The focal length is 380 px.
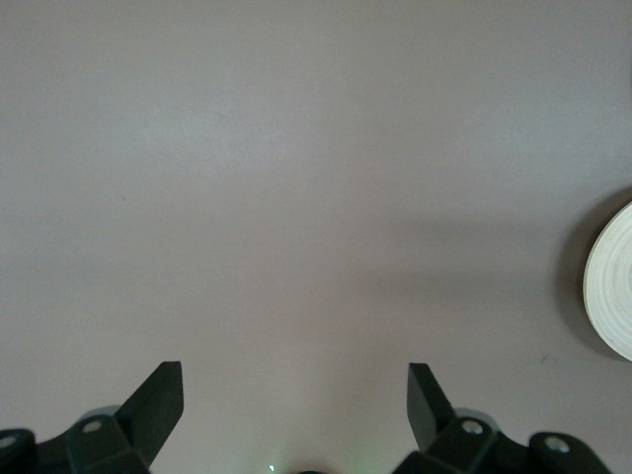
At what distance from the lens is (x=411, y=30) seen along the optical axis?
1.852 feet

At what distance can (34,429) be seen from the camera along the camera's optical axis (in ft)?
2.322

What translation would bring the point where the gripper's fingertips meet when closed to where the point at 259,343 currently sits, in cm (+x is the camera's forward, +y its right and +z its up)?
(49.6, -9.3, -11.4)

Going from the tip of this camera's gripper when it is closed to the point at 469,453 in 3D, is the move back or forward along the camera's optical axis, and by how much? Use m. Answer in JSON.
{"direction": "back", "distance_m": 0.070}

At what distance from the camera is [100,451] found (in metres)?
0.093

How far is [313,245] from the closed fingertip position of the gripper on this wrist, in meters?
0.465

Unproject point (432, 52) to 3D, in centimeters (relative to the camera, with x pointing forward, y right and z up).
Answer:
(56.9, 16.9, 28.2)

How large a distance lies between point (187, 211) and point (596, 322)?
26.62 inches

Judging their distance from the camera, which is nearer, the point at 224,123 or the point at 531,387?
the point at 224,123

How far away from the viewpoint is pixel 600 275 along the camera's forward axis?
585 mm

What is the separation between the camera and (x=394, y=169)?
600 millimetres

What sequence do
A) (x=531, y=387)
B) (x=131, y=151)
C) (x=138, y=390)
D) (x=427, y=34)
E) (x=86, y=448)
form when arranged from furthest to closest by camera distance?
(x=531, y=387)
(x=131, y=151)
(x=427, y=34)
(x=138, y=390)
(x=86, y=448)

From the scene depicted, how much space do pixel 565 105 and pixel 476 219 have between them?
0.214 meters

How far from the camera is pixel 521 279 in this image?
624 mm

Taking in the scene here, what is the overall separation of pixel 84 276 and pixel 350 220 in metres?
0.463

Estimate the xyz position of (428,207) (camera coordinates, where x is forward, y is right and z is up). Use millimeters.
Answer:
(609, 173, 53)

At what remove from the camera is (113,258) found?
0.644 meters

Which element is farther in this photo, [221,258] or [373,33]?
[221,258]

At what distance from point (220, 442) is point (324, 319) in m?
0.309

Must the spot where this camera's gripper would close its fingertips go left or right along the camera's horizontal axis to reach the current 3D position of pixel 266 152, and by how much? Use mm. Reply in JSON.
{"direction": "left", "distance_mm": 73}

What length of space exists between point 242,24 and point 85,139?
0.311m

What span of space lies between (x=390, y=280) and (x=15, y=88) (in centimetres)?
67.4

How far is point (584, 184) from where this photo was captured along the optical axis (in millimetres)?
594

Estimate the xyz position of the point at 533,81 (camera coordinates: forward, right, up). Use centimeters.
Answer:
(57.1, 32.3, 24.1)

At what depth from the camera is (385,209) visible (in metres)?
0.611

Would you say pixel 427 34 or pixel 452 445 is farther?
pixel 427 34

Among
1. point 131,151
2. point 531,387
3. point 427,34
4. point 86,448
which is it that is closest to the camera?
point 86,448
